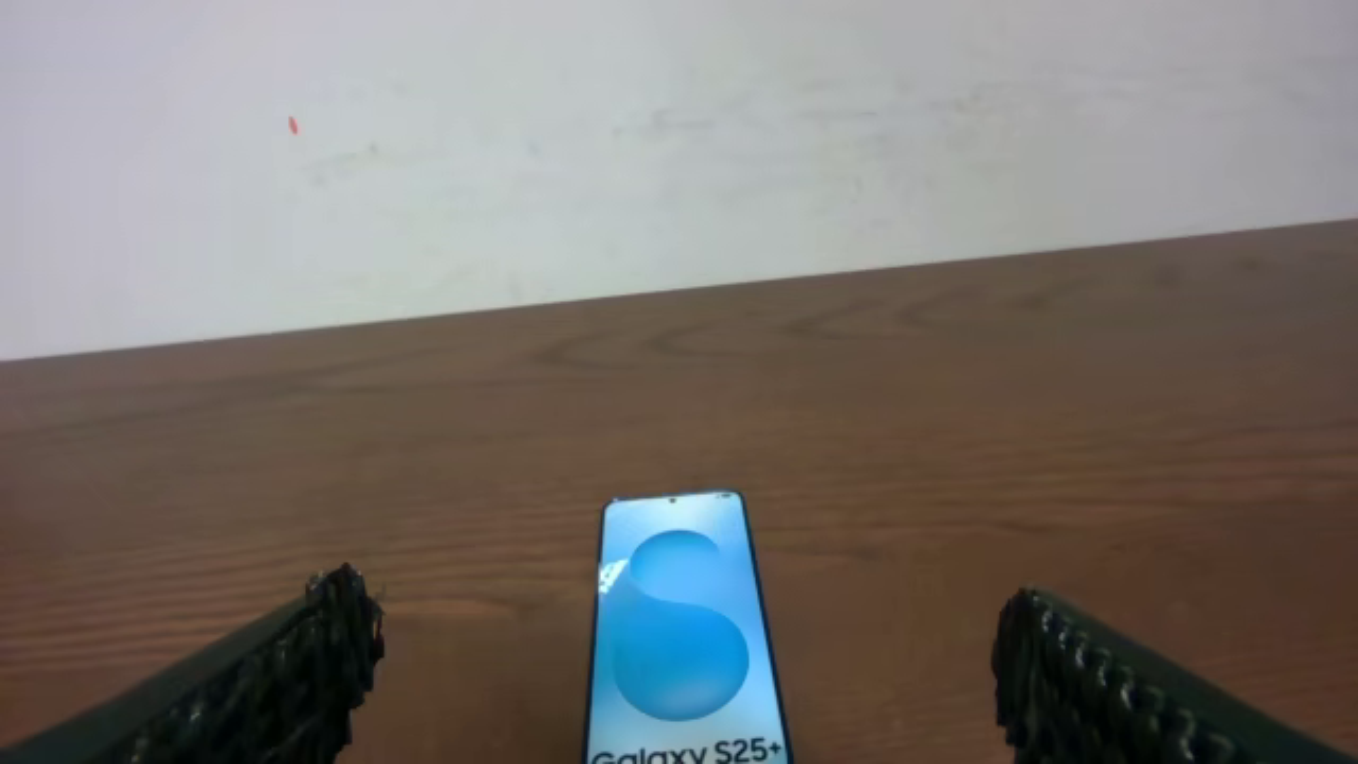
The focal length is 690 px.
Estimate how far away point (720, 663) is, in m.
0.27
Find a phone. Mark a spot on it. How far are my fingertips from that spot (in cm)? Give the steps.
Where the fingertips would meet: at (677, 626), depth ≈ 9.5 cm
Phone: at (686, 703), depth ≈ 26.0 cm
Ahead = object depth - fingertip depth = 26.0 - 9.5 = 16.5 cm
Right of the fingertips ≈ 0.2 cm
Down from the fingertips ≈ 8.8 cm
Straight-line distance = √(ahead² + right² + down²) = √(16.5² + 0.2² + 8.8²) = 18.7 cm
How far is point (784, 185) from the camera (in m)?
0.59
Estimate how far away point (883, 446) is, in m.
0.40
